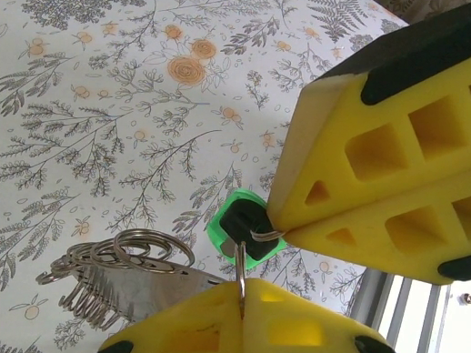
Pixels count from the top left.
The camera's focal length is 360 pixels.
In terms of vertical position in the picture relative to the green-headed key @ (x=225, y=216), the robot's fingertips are further down.
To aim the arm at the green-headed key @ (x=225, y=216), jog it 5 mm to the left and 15 mm up.
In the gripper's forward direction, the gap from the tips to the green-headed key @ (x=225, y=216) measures 16 mm.
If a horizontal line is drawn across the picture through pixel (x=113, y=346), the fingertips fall above it.
